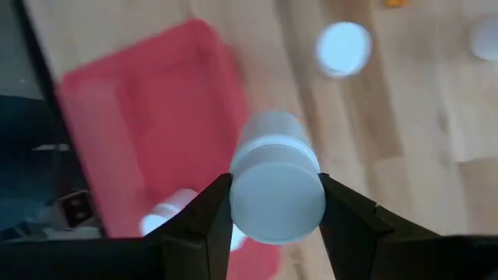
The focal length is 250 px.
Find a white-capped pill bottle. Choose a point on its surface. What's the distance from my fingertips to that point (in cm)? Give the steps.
Where the fingertips would meet: at (276, 183), depth ≈ 10.9 cm
White-capped pill bottle: at (277, 190), depth ≈ 9.0 cm
Ahead = object depth - fingertip depth = 9.0 - 10.9 = -1.9 cm
Right of the fingertips ≈ -0.2 cm
Down from the fingertips ≈ -0.1 cm
Straight-line distance = √(ahead² + right² + down²) = √((-1.9)² + (-0.2)² + (-0.1)²) = 1.9 cm
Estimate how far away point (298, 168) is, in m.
0.087
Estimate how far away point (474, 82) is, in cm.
23.2
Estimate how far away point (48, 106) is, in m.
0.359
